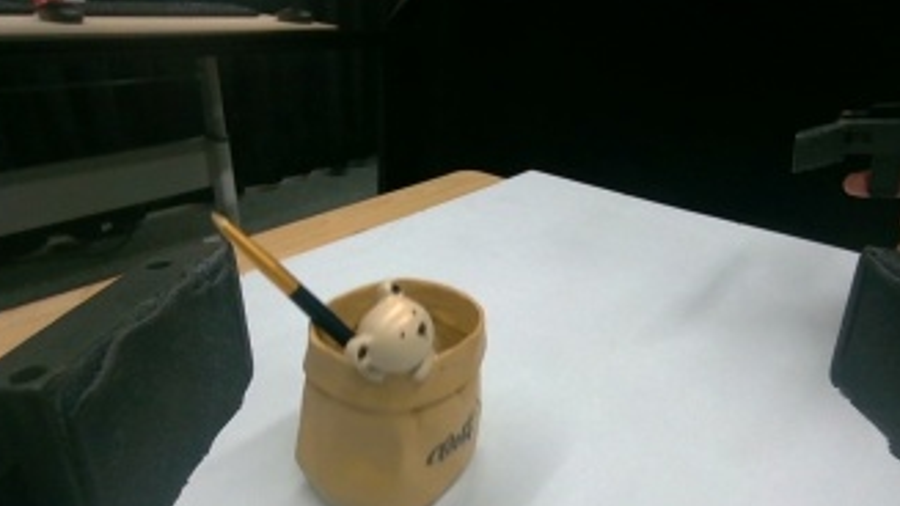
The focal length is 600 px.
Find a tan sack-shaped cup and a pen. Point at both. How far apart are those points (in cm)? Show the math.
Tan sack-shaped cup: at (386, 444), depth: about 23.0 cm
Pen: at (326, 320), depth: about 24.0 cm
Gap in the image plane: about 5.4 cm
Depth gap = 24.0 - 23.0 = 1.0 cm
Straight-line distance = sqrt(gap in the image plane^2 + depth gap^2) = sqrt(5.4^2 + 1.0^2) = 5.5 cm
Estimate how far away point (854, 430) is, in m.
0.331
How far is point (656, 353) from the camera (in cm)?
38.9
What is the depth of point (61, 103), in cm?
166.4
